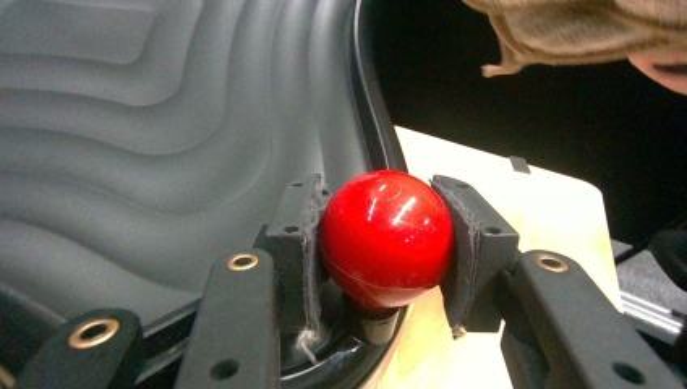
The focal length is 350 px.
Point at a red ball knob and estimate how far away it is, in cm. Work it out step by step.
Pixel: (386, 237)
Edge pixels: (350, 180), (422, 290)
Span in pixels = sqrt((422 - 350)**2 + (290 - 180)**2) = 131 px
True span ~ 3.3 cm
Depth = focal length * true span / span in pixels = 350 * 3.3 / 131 = 8.8 cm
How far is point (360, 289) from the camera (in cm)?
8.4
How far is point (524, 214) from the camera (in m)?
0.366
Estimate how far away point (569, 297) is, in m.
0.061
